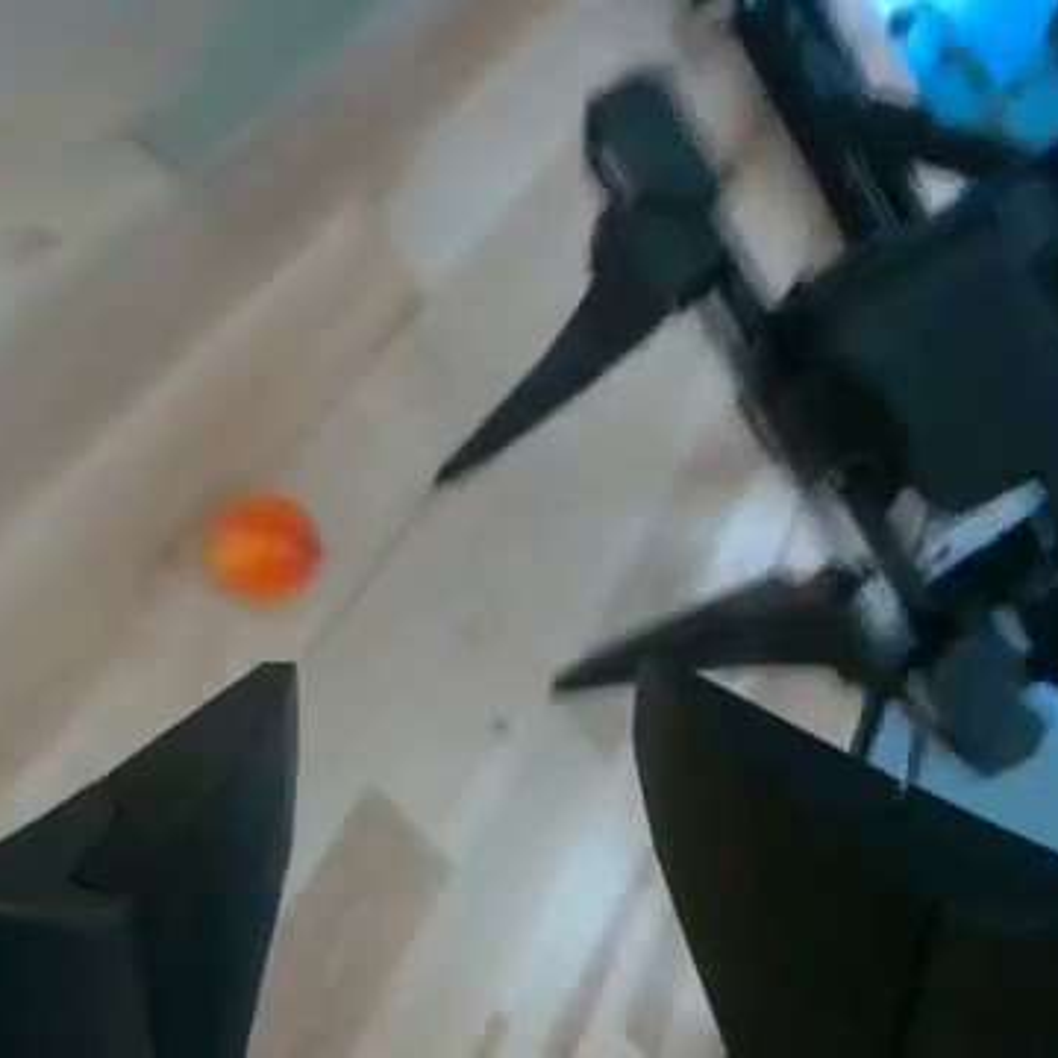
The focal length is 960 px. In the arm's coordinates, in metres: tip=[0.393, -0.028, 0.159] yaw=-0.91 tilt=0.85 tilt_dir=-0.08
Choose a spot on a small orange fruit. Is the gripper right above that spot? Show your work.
Small orange fruit: at (263, 533)
Spot straight below the gripper: (33, 742)
Gap right in the picture ≈ 0.055 m
Gap up in the picture ≈ 0.060 m
Picture right, in the arm's axes = (cos(yaw), sin(yaw)) = (cos(-0.91), sin(-0.91)) = (0.614, -0.790)
Picture up, in the arm's axes = (-sin(yaw), cos(yaw)) = (0.790, 0.614)
Move = gap right × picture right + gap up × picture up = 0.055 × (0.614, -0.790) + 0.060 × (0.790, 0.614) = (0.081, -0.007) m
New position = tip + move = (0.393, -0.028) + (0.081, -0.007) = (0.474, -0.035) m
Distance to move = √(0.081² + (-0.007)²) = 0.081 m
Lined up (within 0.02 m)? 0.081 ≥ 0.02, so no
